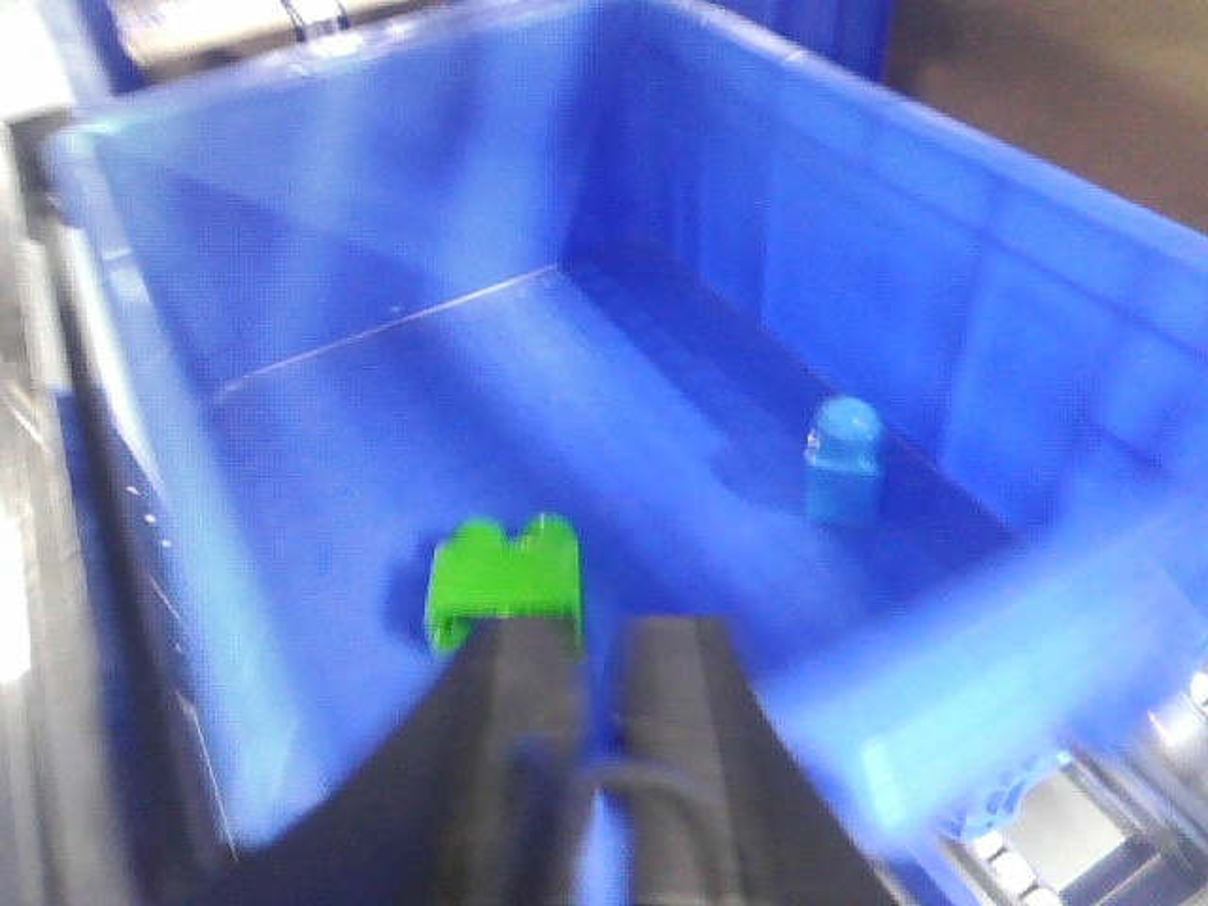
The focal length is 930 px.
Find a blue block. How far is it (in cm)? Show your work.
Position in the image: (842, 459)
Edge pixels: (806, 460), (880, 460)
Size in pixels = 880 − 806 = 74 px
Actual size ≈ 3.1 cm
Depth = focal length × actual size ÷ size in pixels = 930 × 3.1 ÷ 74 = 39.0 cm
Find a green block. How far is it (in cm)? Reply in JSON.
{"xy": [506, 578], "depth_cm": 39.7}
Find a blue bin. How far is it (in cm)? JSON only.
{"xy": [1057, 246], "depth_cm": 34.6}
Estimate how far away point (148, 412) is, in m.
0.297
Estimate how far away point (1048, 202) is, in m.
0.342
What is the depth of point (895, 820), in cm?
19.8
